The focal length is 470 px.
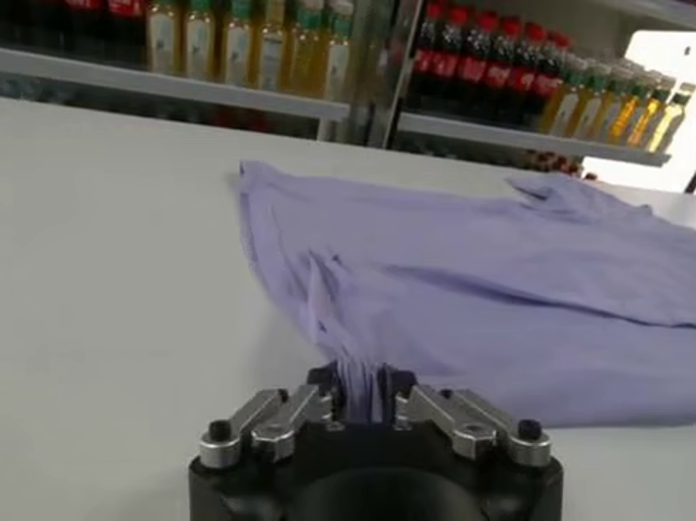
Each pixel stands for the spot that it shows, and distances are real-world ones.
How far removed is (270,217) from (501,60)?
0.975 m

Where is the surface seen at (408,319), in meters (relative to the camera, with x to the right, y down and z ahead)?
(0.037, 0.036, 0.287)

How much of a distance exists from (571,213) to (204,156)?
0.402 metres

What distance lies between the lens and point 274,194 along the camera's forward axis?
39.6cm

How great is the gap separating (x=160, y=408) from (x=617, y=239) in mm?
475

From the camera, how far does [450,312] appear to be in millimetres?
302

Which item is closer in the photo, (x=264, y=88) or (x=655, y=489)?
(x=655, y=489)

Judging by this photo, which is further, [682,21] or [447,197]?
[682,21]

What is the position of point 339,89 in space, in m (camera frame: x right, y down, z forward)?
(-0.020, -0.379, 1.044)

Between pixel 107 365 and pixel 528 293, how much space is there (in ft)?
0.906

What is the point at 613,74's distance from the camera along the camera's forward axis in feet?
3.968

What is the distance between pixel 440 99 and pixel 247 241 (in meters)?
0.940

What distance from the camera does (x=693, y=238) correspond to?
0.551 metres

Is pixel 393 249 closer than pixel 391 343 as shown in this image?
No

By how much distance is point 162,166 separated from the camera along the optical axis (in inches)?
15.73

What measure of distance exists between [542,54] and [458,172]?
2.507 ft

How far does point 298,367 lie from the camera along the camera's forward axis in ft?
0.786

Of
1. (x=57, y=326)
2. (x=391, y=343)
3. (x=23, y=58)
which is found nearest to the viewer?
(x=57, y=326)

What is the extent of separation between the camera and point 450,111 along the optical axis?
116.4cm

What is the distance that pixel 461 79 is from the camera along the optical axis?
1.123m

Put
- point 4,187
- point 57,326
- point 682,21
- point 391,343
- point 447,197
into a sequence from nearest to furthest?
point 57,326
point 391,343
point 4,187
point 447,197
point 682,21

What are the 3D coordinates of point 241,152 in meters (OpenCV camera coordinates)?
(-0.108, -0.109, 0.470)

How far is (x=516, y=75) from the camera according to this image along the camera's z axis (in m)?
1.146
